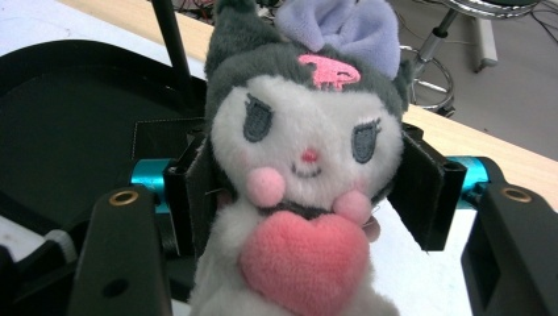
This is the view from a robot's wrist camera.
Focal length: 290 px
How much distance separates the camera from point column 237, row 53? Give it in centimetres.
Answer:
9.4 centimetres
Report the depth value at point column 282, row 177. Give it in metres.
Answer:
0.079 metres
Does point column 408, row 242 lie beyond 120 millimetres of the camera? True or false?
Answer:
True
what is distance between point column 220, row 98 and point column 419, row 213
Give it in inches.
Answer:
2.8 inches
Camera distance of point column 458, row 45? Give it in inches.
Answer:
57.3 inches
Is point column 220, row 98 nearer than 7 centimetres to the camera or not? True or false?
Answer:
False
